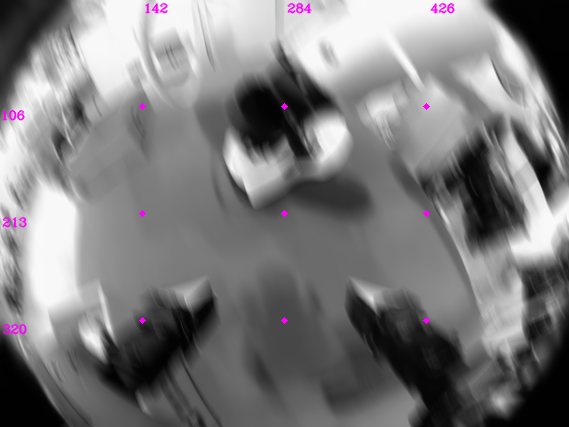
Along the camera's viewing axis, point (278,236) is 330 mm out.
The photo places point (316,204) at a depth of 356 mm.
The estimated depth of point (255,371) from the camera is 231 mm.
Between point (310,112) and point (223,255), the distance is 262 mm.
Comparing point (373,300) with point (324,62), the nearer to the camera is point (373,300).
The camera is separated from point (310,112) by 162 mm.
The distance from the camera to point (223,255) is 314 mm.
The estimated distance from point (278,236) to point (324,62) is 273 mm.
